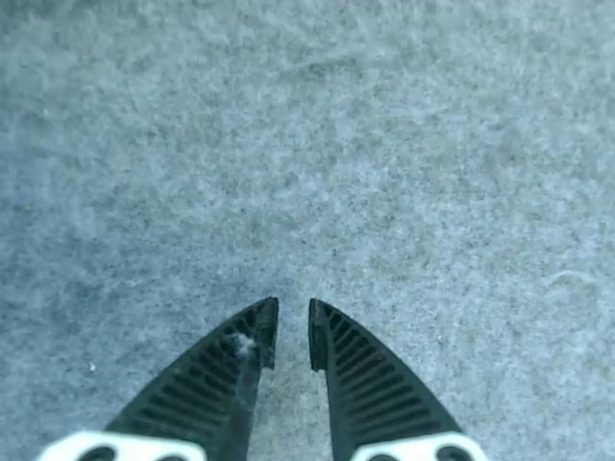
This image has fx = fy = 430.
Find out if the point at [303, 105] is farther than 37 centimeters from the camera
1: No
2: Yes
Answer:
1
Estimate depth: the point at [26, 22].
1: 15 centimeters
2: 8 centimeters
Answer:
1
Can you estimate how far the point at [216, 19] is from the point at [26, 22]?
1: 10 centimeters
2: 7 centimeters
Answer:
2
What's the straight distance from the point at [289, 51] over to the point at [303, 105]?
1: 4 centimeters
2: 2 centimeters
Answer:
2
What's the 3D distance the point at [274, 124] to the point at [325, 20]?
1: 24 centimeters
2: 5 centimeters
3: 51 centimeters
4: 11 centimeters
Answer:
2
